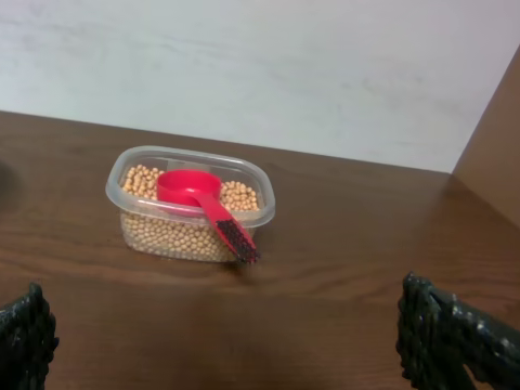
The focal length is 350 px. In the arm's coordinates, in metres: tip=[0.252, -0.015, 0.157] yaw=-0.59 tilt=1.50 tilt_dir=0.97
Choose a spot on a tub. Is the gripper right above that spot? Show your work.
Tub: pixel (189, 211)
Spot straight below the gripper: below the image
Offset right in the image ≈ -0.011 m
Offset up in the image ≈ 0.190 m
Image right, in the arm's axes = (cos(yaw), sin(yaw)) = (cos(-0.59), sin(-0.59)) = (0.831, -0.556)
Image up, in the arm's axes = (-sin(yaw), cos(yaw)) = (0.556, 0.831)
Move = offset right × image right + offset up × image up = -0.011 × (0.831, -0.556) + 0.190 × (0.556, 0.831) = (0.096, 0.164) m
Goal = tip + move = (0.252, -0.015) + (0.096, 0.164) = (0.348, 0.149) m
Distance to move = √(0.096² + 0.164²) = 0.190 m
Lined up (within 0.02 m)? 0.190 ≥ 0.02, so no
